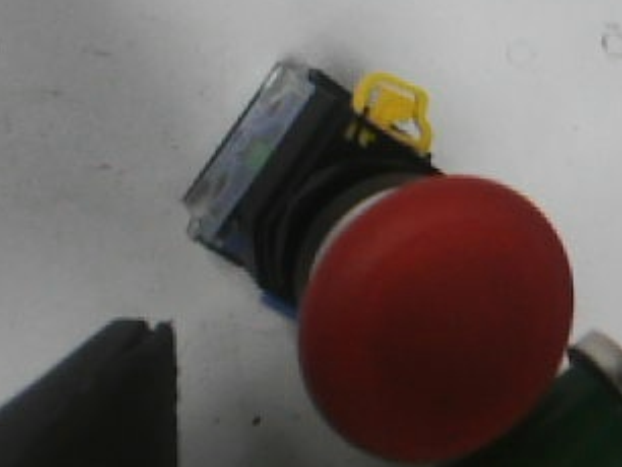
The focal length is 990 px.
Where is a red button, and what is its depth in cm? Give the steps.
Position in the image: (440, 299)
Edges: (332, 423), (542, 213)
Apparent size = √((542 - 332)² + (423 - 213)²) = 297 px
Actual size ≈ 3.9 cm
Distance from the camera = focal length × actual size / apparent size = 990 × 3.9 / 297 = 13.0 cm
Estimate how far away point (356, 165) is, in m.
0.156
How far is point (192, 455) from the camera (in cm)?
20.0
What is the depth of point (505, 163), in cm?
21.4
